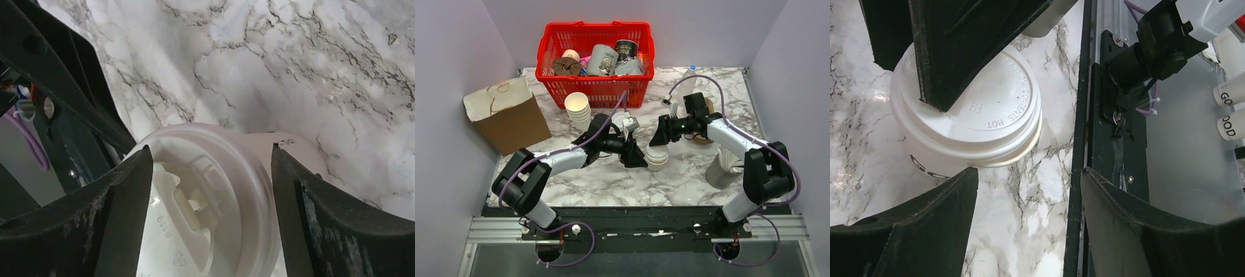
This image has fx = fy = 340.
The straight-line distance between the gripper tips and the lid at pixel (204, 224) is 3 centimeters.
